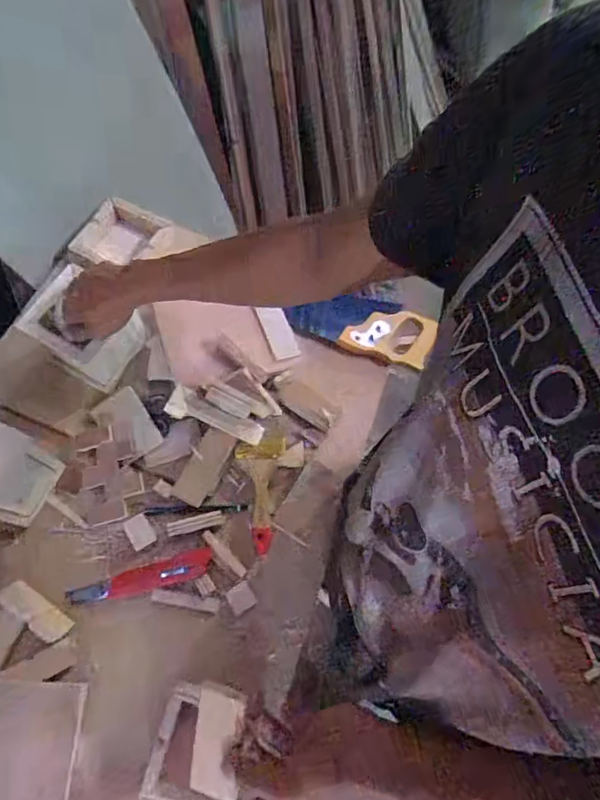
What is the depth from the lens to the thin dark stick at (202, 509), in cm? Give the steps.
Edge pixels: (144, 511), (248, 506)
Actual size parallel to the image plane ≈ 14.0 cm
Size in the image = √((248 − 144)² + (511 − 506)²) = 104 px
Focal length ≈ 490 px
Depth = focal length × actual size ÷ size in the image = 490 × 14.0 ÷ 104 = 66.0 cm
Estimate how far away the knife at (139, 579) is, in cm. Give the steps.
Edge pixels: (72, 604), (212, 557)
Actual size parallel to the image plane ≈ 18.4 cm
Size in the image = √((212 − 72)² + (604 − 557)²) = 148 px
Depth = focal length × actual size ÷ size in the image = 490 × 18.4 ÷ 148 = 60.9 cm
